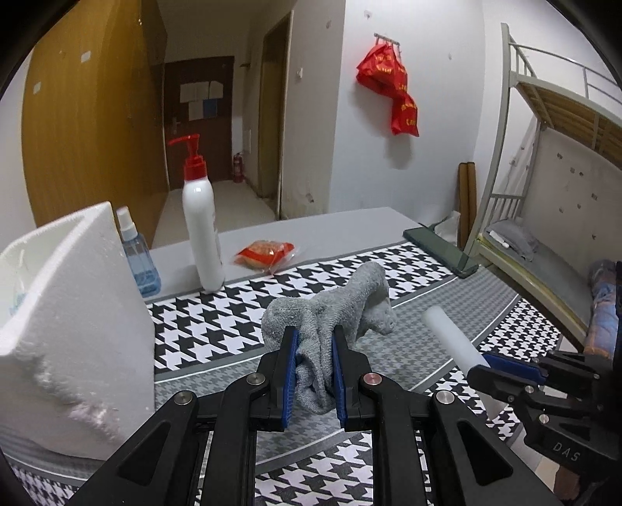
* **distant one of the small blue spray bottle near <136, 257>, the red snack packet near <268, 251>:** red snack packet
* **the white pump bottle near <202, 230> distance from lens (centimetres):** 25.5
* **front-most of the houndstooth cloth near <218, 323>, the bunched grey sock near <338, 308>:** bunched grey sock
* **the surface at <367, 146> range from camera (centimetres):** 128.4
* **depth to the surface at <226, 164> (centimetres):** 331.4
